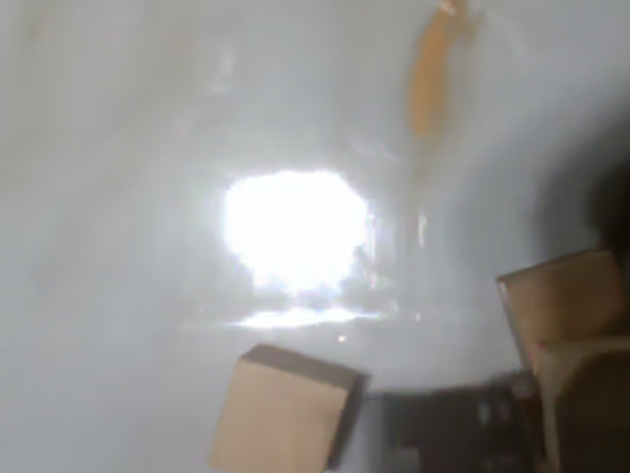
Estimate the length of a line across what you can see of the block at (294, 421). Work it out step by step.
True size ≈ 3.0 cm
Edge pixels: (226, 401), (337, 435)
Size in the image = √((337 − 226)² + (435 − 401)²) = 116 px
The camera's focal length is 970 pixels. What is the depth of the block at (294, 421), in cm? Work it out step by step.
Depth = focal length × true size / size in the image = 970 × 3.0 / 116 = 25.1 cm
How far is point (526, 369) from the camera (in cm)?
27.1
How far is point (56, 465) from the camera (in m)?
0.279
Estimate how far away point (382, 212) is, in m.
0.277
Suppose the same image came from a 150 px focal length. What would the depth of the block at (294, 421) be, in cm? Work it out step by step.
Depth = focal length × true size / size in the image = 150 × 3.0 / 116 = 3.9 cm
